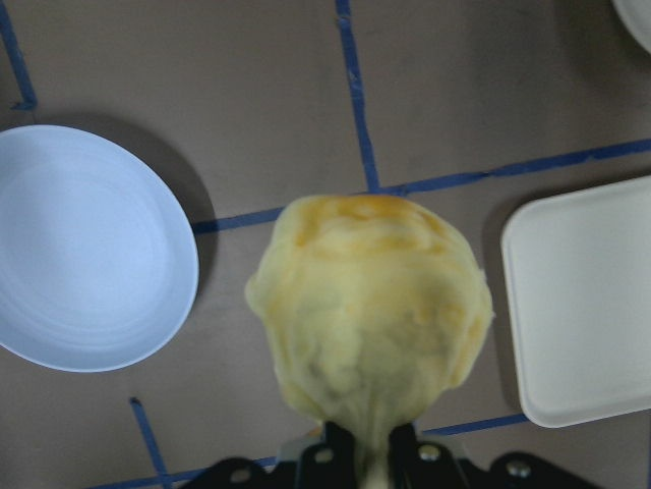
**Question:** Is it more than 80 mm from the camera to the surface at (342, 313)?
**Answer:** Yes

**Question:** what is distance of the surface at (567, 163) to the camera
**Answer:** 380 mm

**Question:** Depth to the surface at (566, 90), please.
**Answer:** 364 mm

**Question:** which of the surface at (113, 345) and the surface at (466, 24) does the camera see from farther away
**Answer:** The surface at (113, 345)

